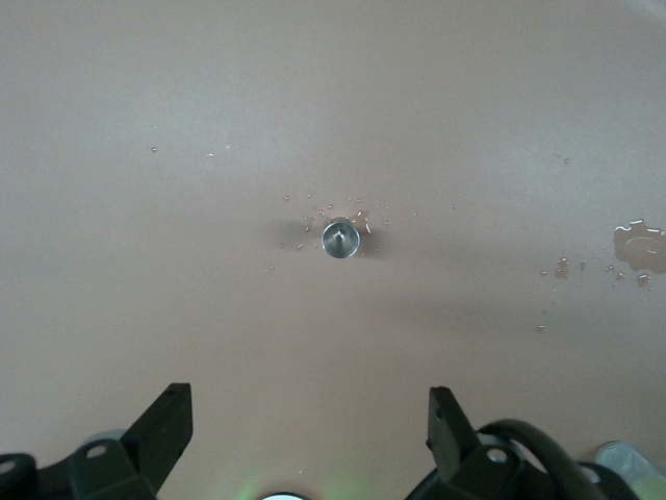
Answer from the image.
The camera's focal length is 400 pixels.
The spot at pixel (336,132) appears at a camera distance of 60.4 centimeters.
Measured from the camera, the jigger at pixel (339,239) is 62.4 centimeters away.
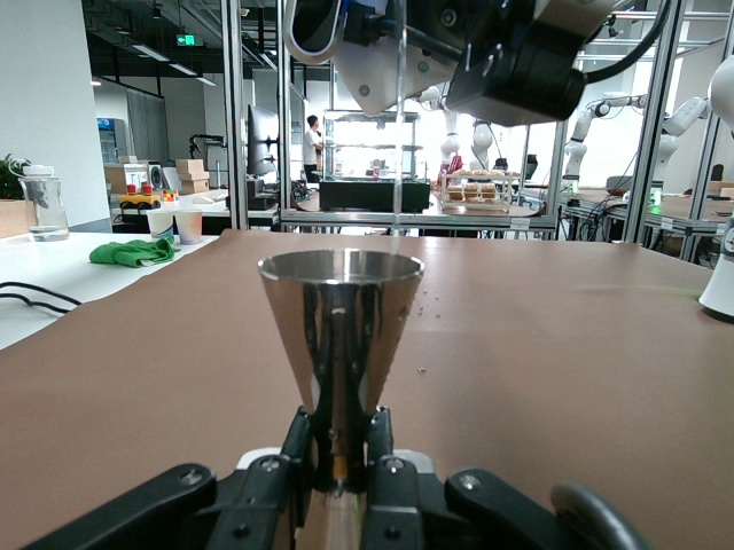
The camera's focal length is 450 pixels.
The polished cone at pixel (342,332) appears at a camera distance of 11.3 centimeters.
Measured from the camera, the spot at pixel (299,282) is 10.9 centimeters away.
